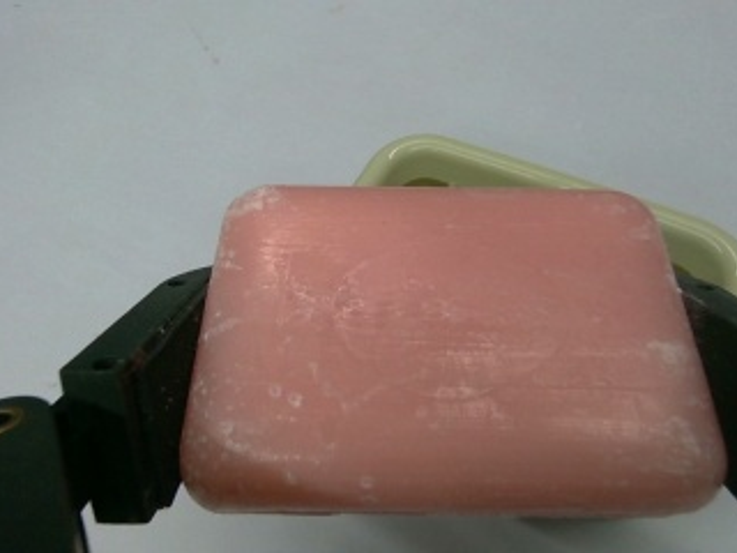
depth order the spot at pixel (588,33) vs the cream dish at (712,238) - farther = spot at pixel (588,33)
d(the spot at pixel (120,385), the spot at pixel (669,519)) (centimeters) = 14.5
